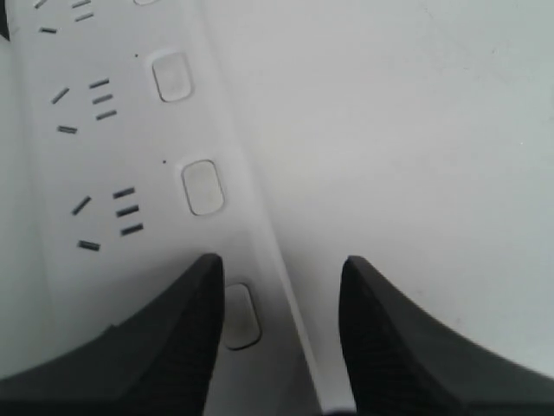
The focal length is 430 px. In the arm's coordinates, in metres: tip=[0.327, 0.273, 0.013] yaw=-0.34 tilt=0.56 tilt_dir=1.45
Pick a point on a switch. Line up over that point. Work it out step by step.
Switch: pixel (241, 316)
Where the gripper would land: (282, 310)
Error right in the image ≈ -0.012 m
Error up in the image ≈ -0.002 m
Image right, in the arm's axes = (cos(yaw), sin(yaw)) = (cos(-0.34), sin(-0.34)) = (0.943, -0.333)
Image up, in the arm's axes = (-sin(yaw), cos(yaw)) = (0.333, 0.943)
Move = error right * image right + error up * image up = -0.012 * (0.943, -0.333) + (-0.002) * (0.333, 0.943) = (-0.012, 0.002) m
Target = tip + move = (0.327, 0.273) + (-0.012, 0.002) = (0.315, 0.275) m
Distance to move = sqrt((-0.012)^2 + 0.002^2) = 0.012 m
Lined up before moving (within 0.02 m)? 0.012 < 0.02, so yes
